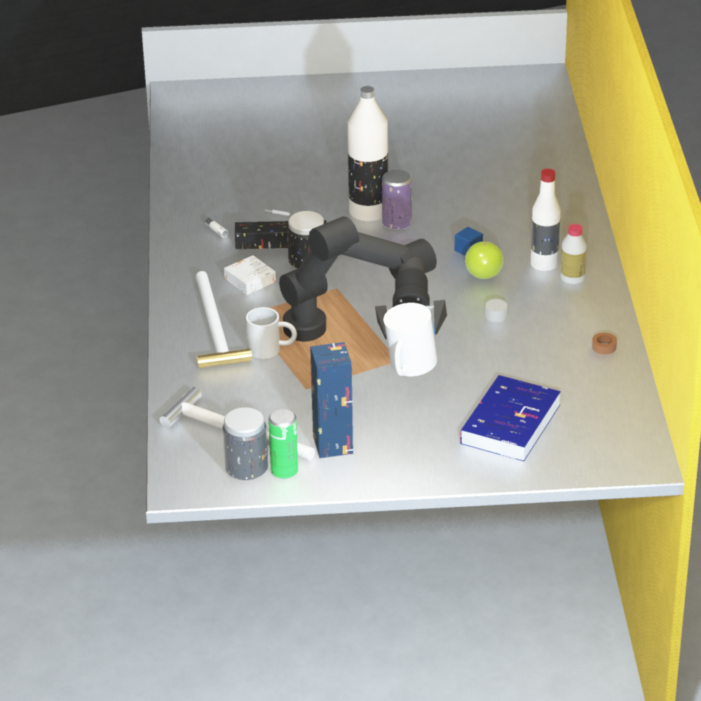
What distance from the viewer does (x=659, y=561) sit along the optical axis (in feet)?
15.550

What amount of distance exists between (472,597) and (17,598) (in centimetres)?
103.5

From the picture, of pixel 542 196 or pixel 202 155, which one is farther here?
pixel 202 155

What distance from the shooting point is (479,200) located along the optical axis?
5242mm

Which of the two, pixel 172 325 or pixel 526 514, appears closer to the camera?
pixel 172 325

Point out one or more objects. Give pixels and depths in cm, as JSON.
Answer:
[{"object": "block", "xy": [466, 240], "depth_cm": 503.6}, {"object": "cylinder", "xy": [495, 310], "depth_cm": 484.9}]

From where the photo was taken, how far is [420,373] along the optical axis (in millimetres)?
4471

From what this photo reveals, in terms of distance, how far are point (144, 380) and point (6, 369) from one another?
1.194 ft

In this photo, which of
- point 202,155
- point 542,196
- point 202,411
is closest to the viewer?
point 202,411

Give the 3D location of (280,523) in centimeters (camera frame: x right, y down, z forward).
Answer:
(-16.5, 41.0, 550.3)

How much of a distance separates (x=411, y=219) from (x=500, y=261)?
0.290 m

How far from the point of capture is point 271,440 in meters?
4.412

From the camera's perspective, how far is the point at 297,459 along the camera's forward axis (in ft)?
14.607

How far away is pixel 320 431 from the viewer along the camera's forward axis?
14.658 ft

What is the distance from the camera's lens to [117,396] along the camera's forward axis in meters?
5.913

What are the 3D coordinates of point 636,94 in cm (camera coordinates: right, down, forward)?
(58.3, -52.1, 473.6)

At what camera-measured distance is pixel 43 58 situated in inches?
275.22

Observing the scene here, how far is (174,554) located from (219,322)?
2.621 ft
